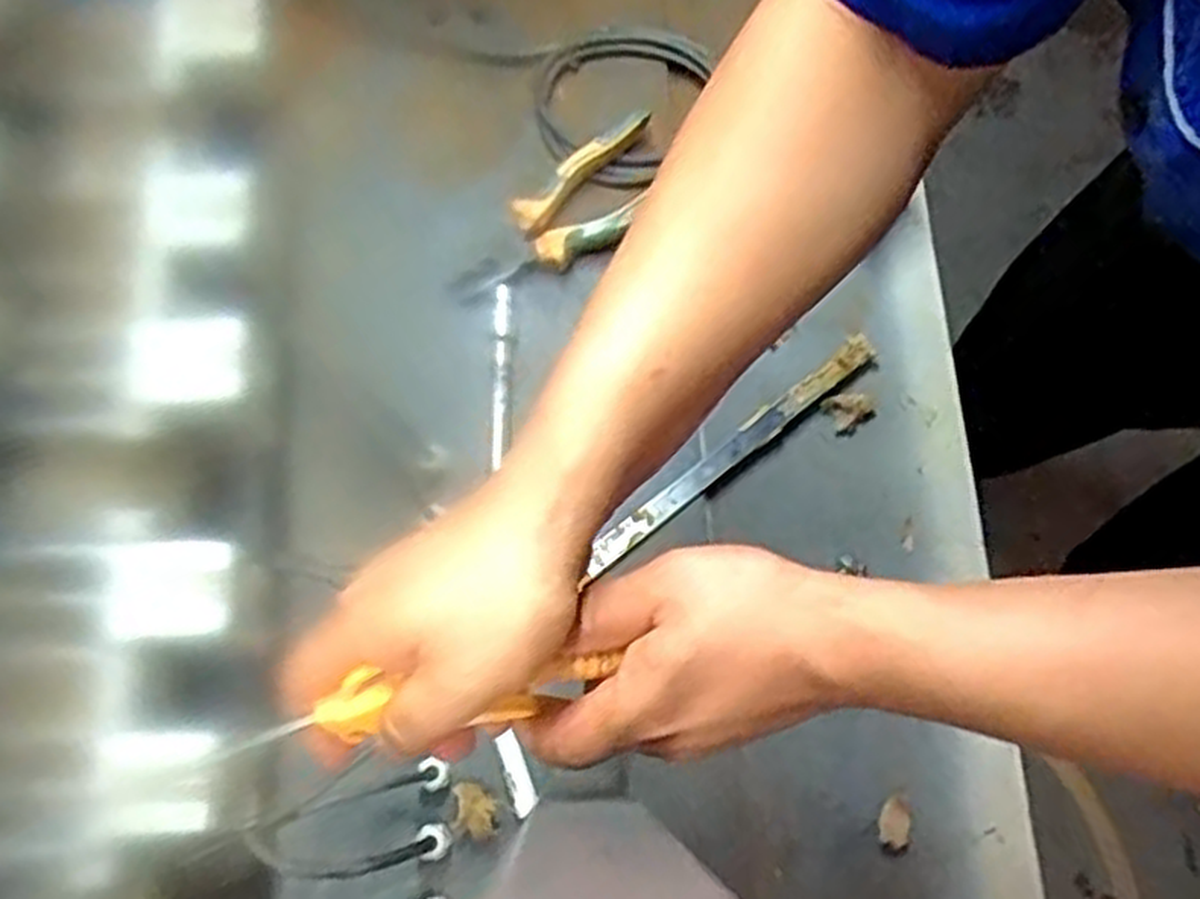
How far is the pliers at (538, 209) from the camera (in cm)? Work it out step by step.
Edges: (451, 283), (644, 130)
Actual size across the view ~ 17.9 cm
Apparent size = sqrt((644 - 451)**2 + (283 - 130)**2) = 246 px
Focal length ~ 970 px
Depth = focal length * actual size / apparent size = 970 * 17.9 / 246 = 70.6 cm
